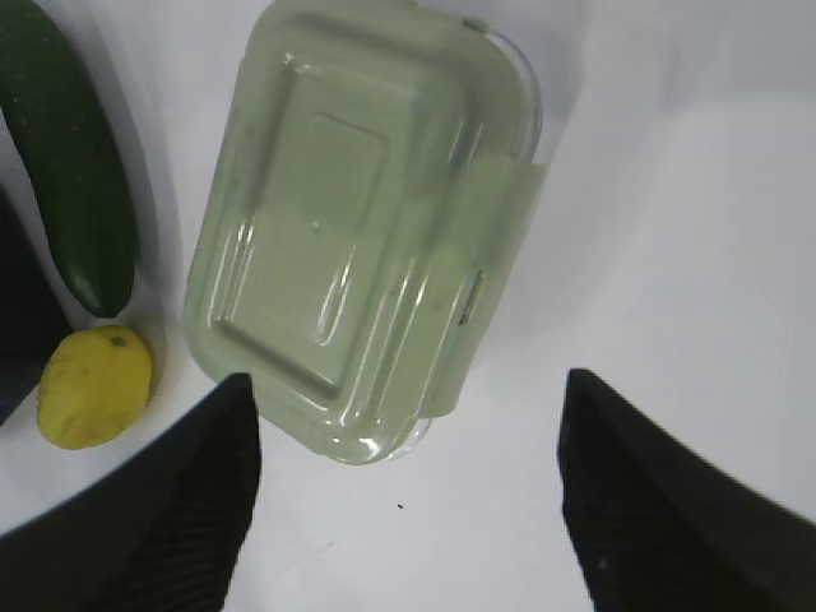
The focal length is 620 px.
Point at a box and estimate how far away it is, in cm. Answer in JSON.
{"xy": [364, 223], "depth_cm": 18.4}
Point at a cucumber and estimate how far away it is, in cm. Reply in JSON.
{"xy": [70, 191], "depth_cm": 28.7}
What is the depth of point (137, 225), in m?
0.32
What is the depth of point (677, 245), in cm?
19.9
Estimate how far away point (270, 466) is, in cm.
29.2
